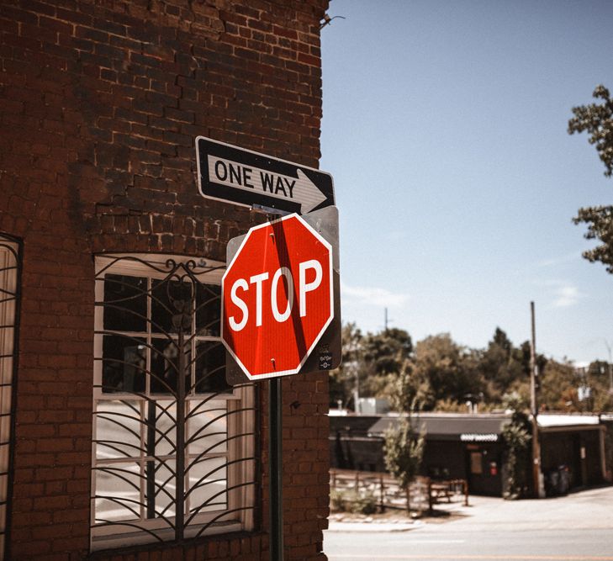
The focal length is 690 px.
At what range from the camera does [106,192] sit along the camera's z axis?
15.1 feet

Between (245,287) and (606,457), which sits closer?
(245,287)

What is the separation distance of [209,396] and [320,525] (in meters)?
1.32

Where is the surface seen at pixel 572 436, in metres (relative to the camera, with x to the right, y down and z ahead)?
(12.89, 7.59, 33.47)

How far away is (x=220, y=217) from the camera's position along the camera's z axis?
5051 millimetres

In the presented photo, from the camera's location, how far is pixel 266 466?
4.93 m

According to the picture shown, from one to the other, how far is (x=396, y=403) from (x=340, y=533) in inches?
252

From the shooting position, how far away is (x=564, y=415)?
39875 mm

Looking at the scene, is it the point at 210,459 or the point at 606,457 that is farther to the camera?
the point at 606,457

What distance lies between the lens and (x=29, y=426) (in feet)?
13.5

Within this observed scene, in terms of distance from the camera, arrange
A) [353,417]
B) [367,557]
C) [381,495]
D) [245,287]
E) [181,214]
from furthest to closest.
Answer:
1. [353,417]
2. [381,495]
3. [367,557]
4. [181,214]
5. [245,287]

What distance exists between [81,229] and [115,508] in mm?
2027

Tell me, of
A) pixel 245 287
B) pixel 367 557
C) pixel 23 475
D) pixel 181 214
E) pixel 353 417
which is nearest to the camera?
pixel 245 287

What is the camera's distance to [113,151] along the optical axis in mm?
4672

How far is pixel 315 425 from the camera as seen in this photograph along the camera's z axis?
522cm

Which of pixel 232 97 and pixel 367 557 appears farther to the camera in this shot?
pixel 367 557

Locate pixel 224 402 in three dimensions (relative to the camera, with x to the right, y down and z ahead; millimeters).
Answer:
(-624, 933, 5281)

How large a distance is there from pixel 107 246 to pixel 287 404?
172 cm

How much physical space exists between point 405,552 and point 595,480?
22.4 meters

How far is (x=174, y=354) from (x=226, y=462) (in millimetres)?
1408

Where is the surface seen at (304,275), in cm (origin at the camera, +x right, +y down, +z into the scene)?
(-1, -2, 247)

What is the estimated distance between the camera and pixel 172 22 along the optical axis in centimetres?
506

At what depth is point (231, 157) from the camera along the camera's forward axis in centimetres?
285
